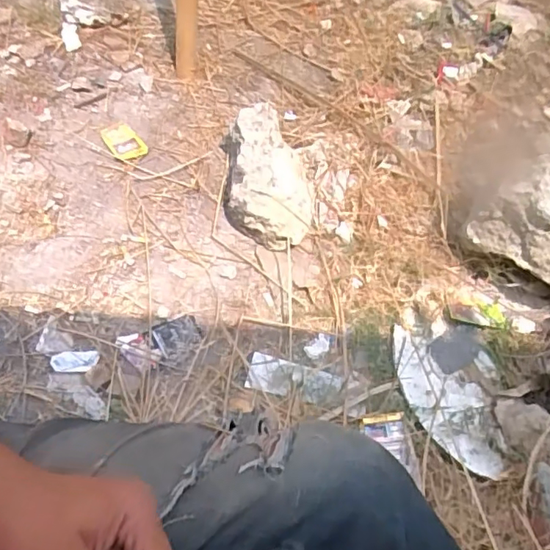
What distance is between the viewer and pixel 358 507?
47.7 cm

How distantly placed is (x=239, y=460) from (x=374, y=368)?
18.57 inches

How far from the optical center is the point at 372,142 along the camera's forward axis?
1.173 metres

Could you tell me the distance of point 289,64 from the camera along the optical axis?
4.342 ft

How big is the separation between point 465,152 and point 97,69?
32.95 inches

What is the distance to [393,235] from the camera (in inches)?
42.23

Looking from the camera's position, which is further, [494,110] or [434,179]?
[494,110]

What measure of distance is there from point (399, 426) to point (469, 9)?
1.251 m

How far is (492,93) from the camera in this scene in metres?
1.313

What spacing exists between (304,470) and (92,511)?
22.0 centimetres

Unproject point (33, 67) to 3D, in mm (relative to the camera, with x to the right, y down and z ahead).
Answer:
(-532, -458, 1139)

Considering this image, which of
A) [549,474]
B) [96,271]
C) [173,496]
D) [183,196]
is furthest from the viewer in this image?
[183,196]

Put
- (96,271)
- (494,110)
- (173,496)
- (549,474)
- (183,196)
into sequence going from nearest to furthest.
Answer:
(173,496), (549,474), (96,271), (183,196), (494,110)

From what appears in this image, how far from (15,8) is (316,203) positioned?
0.878 meters

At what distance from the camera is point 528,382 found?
0.884m

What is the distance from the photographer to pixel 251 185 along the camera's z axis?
3.277 ft

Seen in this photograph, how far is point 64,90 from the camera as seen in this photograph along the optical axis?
1.139m

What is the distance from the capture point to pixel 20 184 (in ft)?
3.285

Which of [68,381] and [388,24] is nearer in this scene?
[68,381]

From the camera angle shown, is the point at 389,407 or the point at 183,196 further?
the point at 183,196

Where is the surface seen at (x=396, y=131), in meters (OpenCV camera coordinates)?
(0.267, -0.321, 1.178)

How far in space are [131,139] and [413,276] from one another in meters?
0.622

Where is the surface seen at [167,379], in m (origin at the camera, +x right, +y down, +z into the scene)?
(-0.170, 0.162, 0.851)
